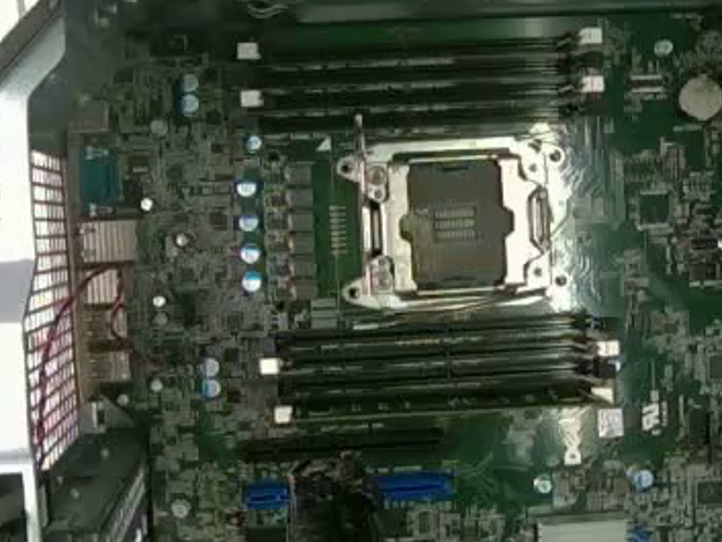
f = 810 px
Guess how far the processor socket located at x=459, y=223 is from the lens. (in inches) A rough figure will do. I'd say 14 inches.
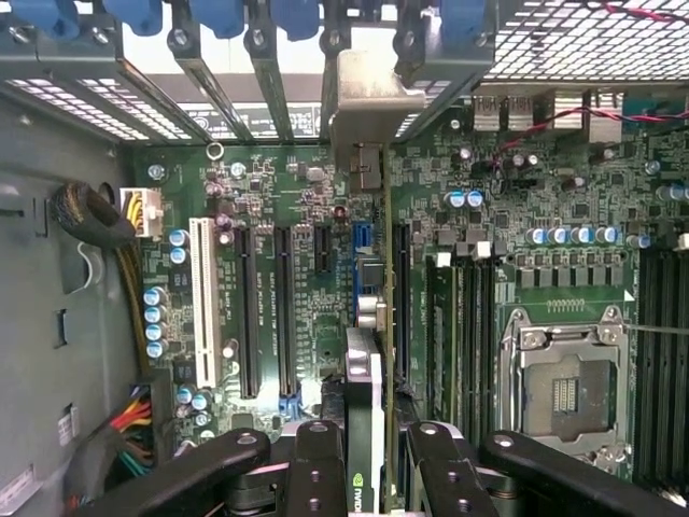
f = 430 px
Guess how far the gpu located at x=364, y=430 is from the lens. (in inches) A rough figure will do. I'd say 5 inches.
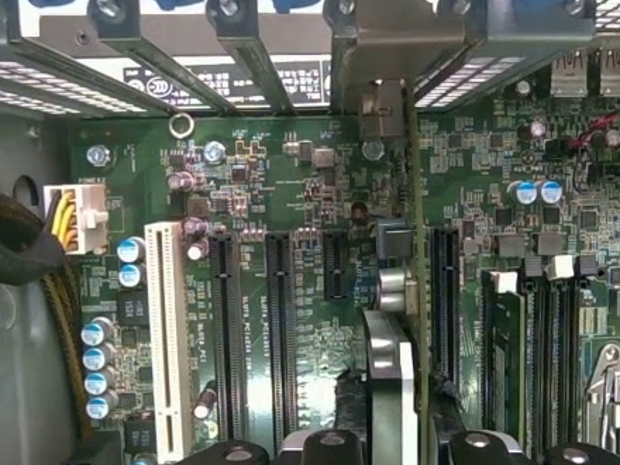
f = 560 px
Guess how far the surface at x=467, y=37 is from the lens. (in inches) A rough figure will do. I'd say 4 inches.
